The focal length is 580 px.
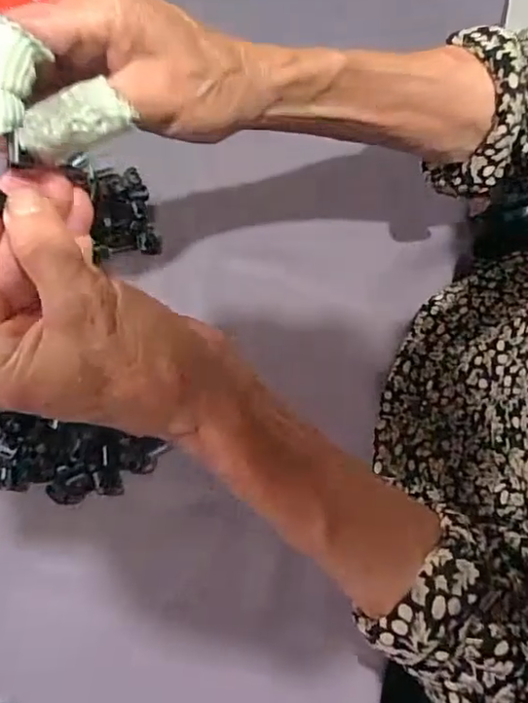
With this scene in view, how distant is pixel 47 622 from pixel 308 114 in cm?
53.6

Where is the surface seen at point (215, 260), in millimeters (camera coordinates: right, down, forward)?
(-36, -71, 426)

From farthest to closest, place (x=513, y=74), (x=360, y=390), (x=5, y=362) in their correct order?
1. (x=360, y=390)
2. (x=513, y=74)
3. (x=5, y=362)

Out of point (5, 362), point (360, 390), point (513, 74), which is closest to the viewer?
point (5, 362)

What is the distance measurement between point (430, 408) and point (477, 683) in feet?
0.53

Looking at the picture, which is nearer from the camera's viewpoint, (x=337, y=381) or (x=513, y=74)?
(x=513, y=74)

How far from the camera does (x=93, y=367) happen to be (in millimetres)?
198

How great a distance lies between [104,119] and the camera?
0.21 m

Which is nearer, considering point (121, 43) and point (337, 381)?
point (121, 43)

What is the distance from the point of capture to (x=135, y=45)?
21.3cm

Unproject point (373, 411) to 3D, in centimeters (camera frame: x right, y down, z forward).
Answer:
(7.5, 3.8, 40.1)

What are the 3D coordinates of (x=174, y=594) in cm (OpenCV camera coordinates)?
(-5.4, 14.5, 36.6)

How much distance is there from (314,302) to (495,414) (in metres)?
0.15

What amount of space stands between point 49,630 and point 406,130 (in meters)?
0.55

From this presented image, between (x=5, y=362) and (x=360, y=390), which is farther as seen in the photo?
(x=360, y=390)

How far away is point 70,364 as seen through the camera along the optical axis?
7.78 inches

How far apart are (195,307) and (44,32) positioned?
0.763 feet

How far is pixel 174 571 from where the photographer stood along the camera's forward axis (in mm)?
372

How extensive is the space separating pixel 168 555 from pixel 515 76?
346 millimetres

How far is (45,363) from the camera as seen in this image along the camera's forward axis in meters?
0.20

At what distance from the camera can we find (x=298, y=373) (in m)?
0.41

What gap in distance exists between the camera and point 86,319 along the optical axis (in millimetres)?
197

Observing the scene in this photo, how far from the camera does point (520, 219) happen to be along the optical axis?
503mm
